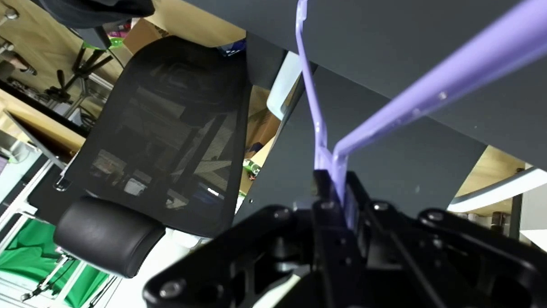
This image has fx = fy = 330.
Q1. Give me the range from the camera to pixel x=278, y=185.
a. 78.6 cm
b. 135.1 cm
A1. a.

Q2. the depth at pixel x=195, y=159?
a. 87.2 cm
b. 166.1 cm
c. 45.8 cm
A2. a.

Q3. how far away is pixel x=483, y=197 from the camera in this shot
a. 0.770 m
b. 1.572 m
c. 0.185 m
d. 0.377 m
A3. a.

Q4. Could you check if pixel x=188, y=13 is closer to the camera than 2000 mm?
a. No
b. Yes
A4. b.

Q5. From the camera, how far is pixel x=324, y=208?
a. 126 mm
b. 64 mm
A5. a.

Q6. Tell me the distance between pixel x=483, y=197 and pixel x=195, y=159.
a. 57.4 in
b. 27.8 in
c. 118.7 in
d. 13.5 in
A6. b.

